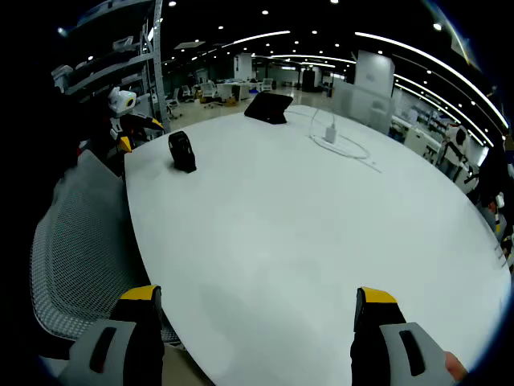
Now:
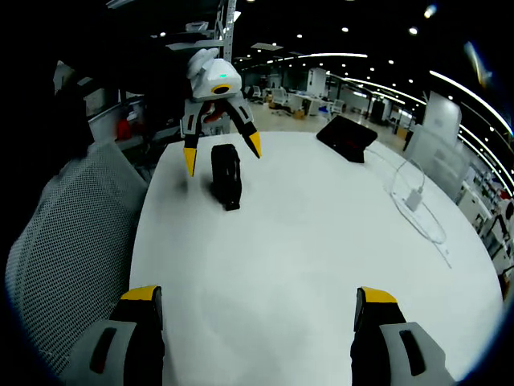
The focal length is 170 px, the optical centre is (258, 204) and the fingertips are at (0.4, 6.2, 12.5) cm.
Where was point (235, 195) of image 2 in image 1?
[191, 163]
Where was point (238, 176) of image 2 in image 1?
[191, 149]
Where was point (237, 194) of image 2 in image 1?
[194, 161]
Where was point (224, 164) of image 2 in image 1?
[179, 143]
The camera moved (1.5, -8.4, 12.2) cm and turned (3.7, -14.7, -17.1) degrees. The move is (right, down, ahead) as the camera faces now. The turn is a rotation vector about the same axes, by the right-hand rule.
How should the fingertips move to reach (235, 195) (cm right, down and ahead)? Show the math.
In image 1: (191, 163)
Lens distortion: too large to triangulate
Estimated depth ≈ 27.2 cm
Right of the camera = (x - centre x) * depth / focal length = (235 - 258) * 27.2 / 170 = -3.7 cm
Down from the camera = (y - centre y) * depth / focal length = (195 - 204) * 27.2 / 170 = -1.4 cm
From the fingertips = (right, down, depth) - fingertips = (-3.7, -1.4, 27.2) - (0.4, 6.2, 12.5) = (-4.1, -7.6, 14.7) cm
Between the fingers? no
